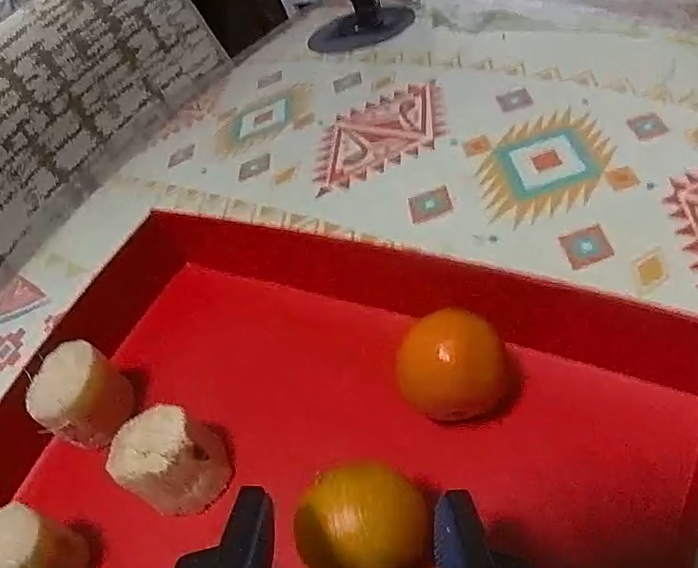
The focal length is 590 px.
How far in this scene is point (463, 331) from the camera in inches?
5.93

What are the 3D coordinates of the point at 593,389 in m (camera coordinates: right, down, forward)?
(0.072, 0.030, 0.160)

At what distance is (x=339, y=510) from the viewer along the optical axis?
0.124 meters

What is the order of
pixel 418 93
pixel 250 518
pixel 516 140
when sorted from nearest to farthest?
1. pixel 250 518
2. pixel 516 140
3. pixel 418 93

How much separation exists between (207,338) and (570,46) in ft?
0.847

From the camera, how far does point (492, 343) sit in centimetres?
15.1

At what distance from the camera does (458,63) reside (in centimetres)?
32.4

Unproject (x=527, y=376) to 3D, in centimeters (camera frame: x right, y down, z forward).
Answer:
(5.4, 2.7, 17.0)

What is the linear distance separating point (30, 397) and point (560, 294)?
184 millimetres

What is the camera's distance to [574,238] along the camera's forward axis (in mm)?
206

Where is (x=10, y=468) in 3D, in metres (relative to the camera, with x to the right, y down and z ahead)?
(-0.138, 0.071, 0.200)

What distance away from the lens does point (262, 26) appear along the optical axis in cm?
143.8

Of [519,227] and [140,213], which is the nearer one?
[519,227]

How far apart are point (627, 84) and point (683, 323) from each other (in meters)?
0.185

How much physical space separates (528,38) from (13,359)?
34.5 centimetres

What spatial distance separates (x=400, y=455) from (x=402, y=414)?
1.4cm

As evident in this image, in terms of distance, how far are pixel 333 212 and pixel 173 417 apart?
0.122m

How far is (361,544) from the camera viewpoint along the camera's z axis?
0.121 meters

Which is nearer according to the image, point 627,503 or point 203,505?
point 627,503

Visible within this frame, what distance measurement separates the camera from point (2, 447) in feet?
0.642

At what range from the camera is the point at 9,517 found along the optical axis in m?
0.155

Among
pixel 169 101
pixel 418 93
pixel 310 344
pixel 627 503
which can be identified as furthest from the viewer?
pixel 169 101

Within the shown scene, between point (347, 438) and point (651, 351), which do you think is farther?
point (347, 438)
